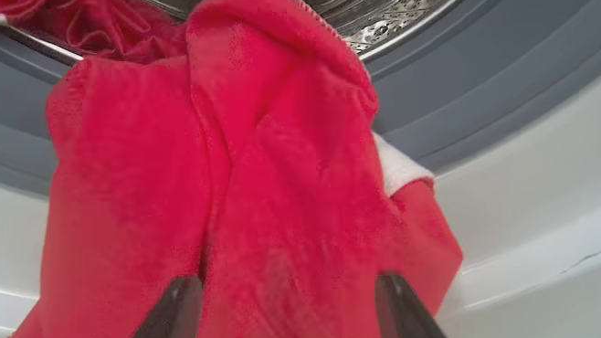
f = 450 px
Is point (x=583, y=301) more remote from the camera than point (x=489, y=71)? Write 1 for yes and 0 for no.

1

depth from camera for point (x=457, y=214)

About 0.181 m.

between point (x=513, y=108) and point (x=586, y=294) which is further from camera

Point (x=586, y=294).

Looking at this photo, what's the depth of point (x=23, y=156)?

About 0.162 m.

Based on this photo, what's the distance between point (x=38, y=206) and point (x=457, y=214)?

About 0.164 m.

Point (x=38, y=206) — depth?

About 0.164 m.

